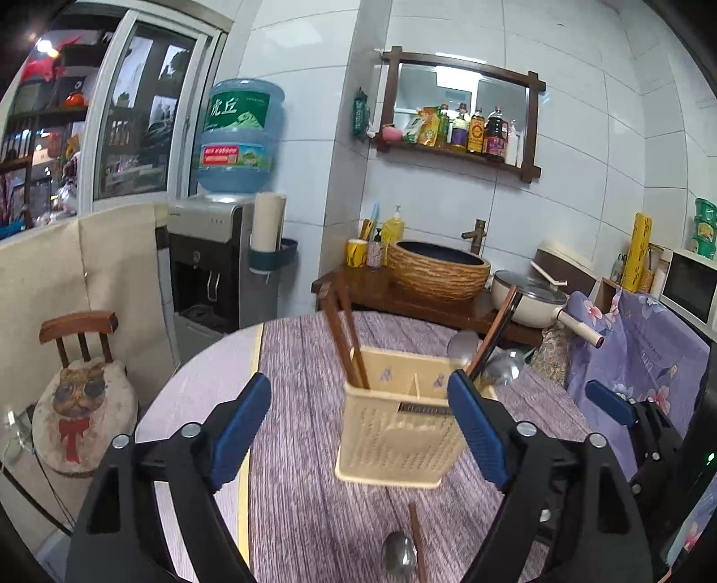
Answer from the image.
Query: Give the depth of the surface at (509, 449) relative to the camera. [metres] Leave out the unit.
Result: 0.068
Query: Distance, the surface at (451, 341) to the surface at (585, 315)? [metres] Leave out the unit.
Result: 0.734
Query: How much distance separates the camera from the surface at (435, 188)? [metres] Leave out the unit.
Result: 1.118
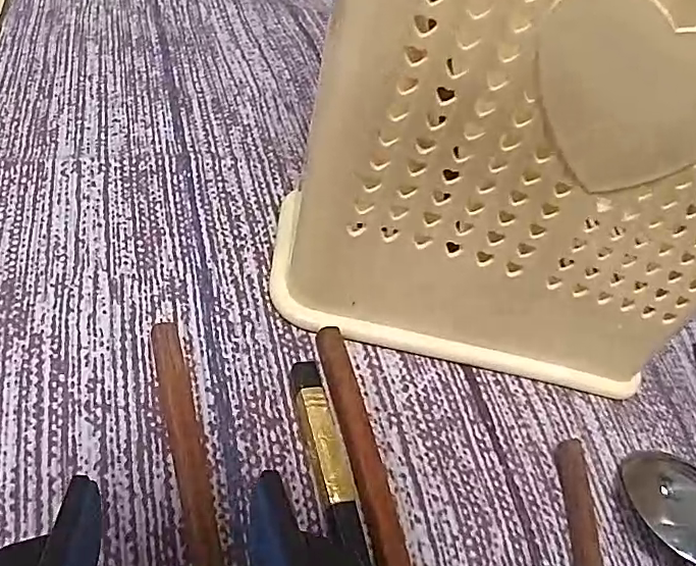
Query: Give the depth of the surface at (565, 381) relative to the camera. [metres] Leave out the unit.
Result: 0.193
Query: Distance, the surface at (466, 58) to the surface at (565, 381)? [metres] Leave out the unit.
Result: 0.114
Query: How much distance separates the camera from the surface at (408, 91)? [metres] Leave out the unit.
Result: 0.128
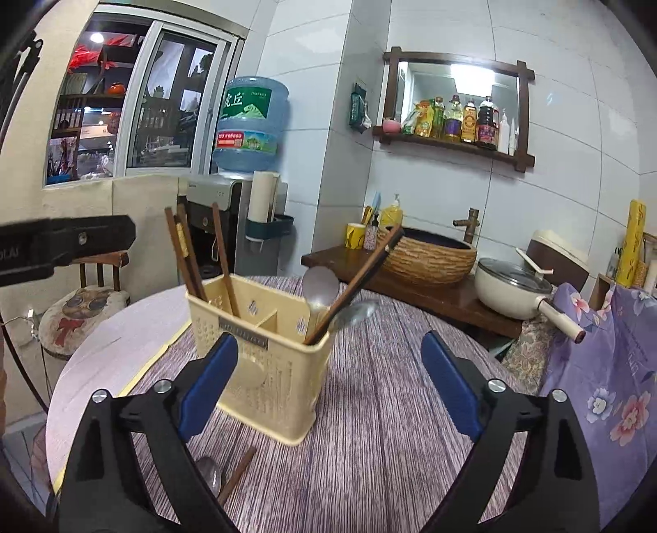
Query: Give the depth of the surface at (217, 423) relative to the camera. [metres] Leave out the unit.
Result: 0.232
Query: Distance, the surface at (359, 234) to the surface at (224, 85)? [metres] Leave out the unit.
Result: 0.964
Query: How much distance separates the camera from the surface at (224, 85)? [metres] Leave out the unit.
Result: 0.875
